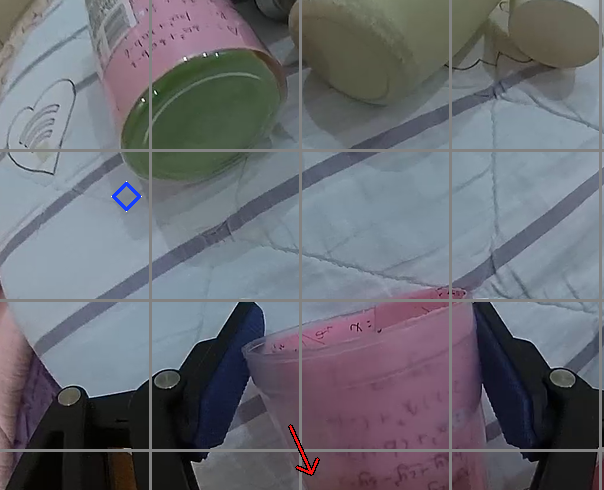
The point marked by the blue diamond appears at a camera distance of 154 mm.
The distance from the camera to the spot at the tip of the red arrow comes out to 86 mm.
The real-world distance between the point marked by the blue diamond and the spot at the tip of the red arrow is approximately 135 mm.
